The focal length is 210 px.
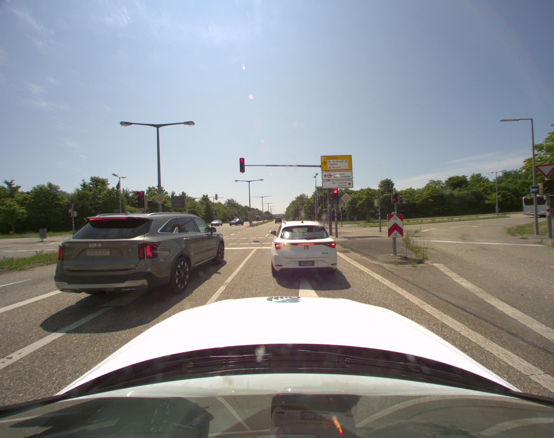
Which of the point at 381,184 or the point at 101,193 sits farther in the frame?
the point at 381,184

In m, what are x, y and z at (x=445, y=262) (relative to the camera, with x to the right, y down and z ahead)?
(4.95, 1.33, 6.23)

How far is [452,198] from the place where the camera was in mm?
54515

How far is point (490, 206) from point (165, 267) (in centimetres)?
7653

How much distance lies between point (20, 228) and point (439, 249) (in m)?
67.7

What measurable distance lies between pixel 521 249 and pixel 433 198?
197ft

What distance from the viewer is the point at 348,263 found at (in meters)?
6.50

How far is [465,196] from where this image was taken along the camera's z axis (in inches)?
2173

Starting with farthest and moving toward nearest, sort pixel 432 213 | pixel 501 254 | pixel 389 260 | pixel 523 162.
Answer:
pixel 432 213 > pixel 523 162 > pixel 501 254 > pixel 389 260

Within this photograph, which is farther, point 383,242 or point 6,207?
point 6,207

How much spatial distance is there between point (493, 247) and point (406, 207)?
52.4 metres

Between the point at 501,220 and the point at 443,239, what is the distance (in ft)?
78.5

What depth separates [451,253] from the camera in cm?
776

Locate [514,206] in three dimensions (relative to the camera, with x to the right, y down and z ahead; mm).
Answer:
(63350, -2944, 56286)

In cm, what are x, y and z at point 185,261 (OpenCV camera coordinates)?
(-213, 95, 462)

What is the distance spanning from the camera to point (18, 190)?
44173mm

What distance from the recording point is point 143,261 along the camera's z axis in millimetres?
3545

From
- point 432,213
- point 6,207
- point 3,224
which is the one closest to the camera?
point 6,207

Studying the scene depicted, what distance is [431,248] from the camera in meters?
9.01

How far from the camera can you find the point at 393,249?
27.5ft

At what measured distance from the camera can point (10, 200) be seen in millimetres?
40737

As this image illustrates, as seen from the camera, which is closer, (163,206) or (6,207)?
(6,207)

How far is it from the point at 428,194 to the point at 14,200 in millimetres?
94377
